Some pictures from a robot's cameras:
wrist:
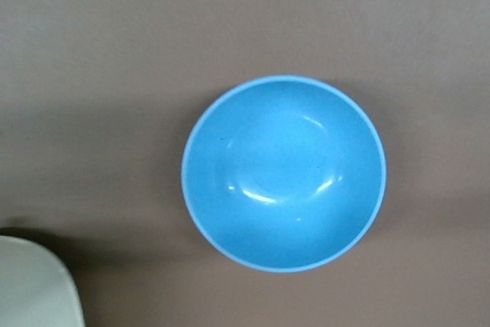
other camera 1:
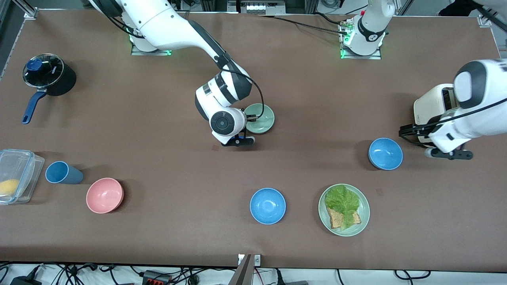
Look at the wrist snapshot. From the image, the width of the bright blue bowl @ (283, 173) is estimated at 0.135 meters.
